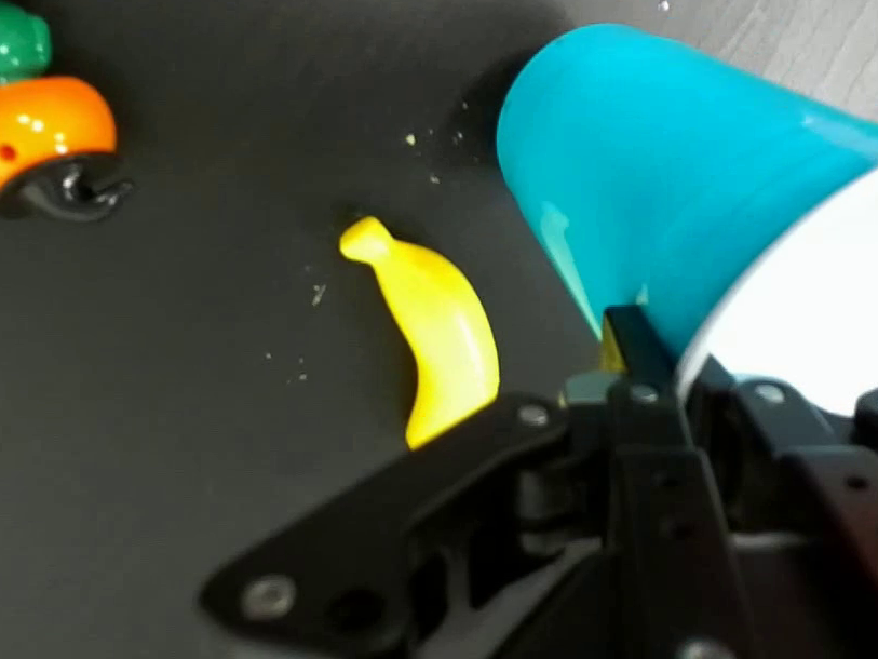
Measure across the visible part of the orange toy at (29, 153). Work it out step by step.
Real span: about 3.1 cm
Edges: (16, 83), (40, 211)
Span in pixels = sqrt((40 - 16)^2 + (211 - 83)^2) = 130 px
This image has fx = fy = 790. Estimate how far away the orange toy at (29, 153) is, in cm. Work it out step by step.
Distance from the camera = focal length * real span / span in pixels = 790 * 3.1 / 130 = 18.8 cm
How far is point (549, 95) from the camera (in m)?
0.220
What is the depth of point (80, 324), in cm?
25.8
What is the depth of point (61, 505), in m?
0.285
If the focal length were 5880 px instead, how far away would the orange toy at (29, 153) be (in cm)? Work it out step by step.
Distance from the camera = focal length * real span / span in pixels = 5880 * 3.1 / 130 = 140.2 cm
